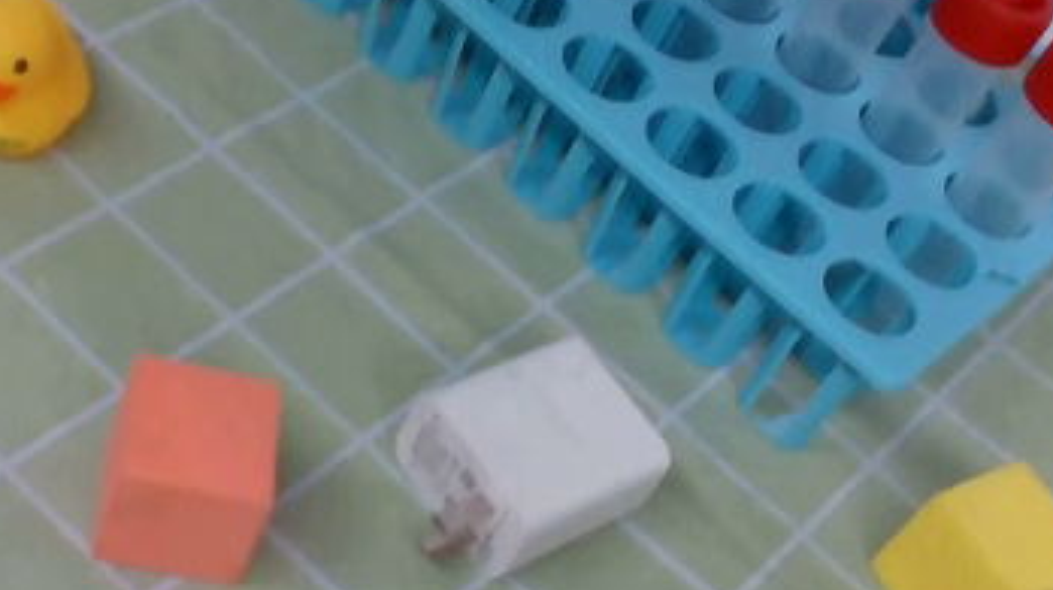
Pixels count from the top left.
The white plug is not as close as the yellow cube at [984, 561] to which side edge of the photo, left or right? right
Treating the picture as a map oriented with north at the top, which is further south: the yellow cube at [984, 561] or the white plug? the yellow cube
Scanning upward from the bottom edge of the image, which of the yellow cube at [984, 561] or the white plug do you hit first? the yellow cube
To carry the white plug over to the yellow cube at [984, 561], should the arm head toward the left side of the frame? no
